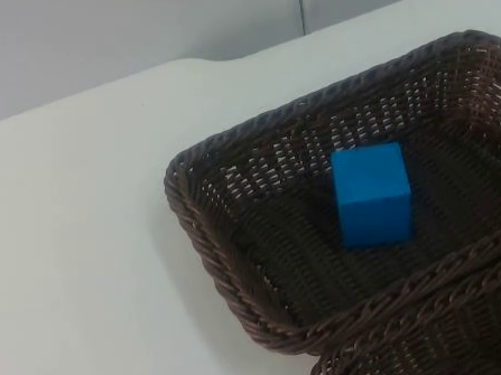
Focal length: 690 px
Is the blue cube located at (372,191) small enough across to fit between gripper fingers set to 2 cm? No.
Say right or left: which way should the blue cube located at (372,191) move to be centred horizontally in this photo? left
